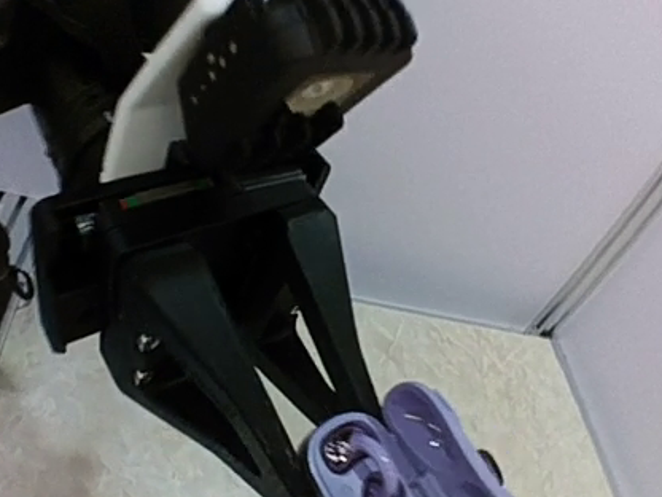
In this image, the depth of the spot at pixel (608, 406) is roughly 67 cm.
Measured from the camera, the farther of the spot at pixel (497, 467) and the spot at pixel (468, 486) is the spot at pixel (497, 467).
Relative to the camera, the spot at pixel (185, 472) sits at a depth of 42 cm.
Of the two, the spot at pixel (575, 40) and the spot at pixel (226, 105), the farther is the spot at pixel (575, 40).
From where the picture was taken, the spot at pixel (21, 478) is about 35 cm away.
